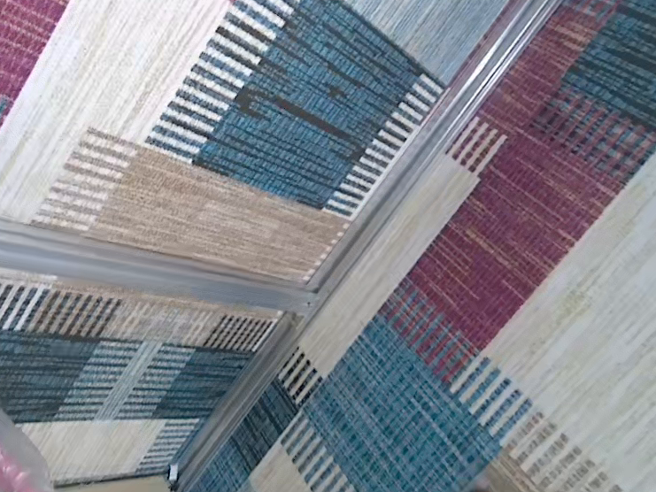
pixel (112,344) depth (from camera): 73.0cm.
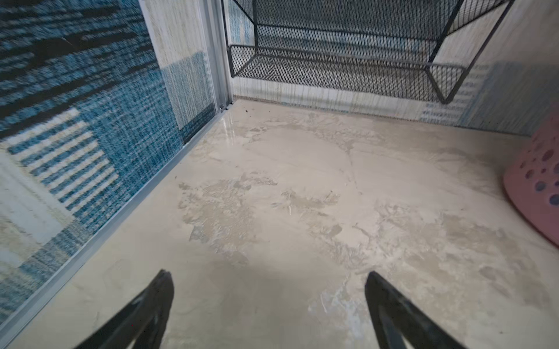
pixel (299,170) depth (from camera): 28.6cm.
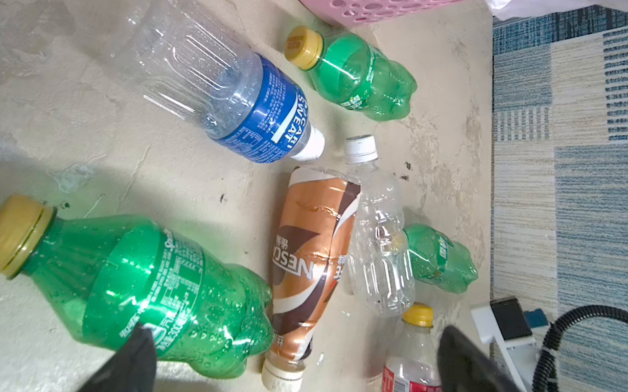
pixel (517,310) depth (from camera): 34.4cm.
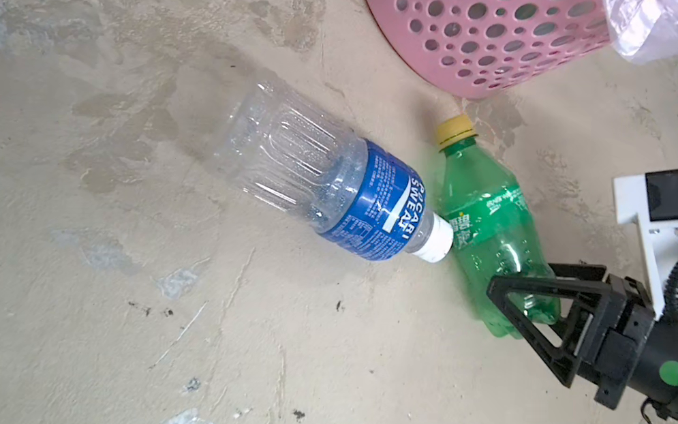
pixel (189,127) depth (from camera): 28.4cm.
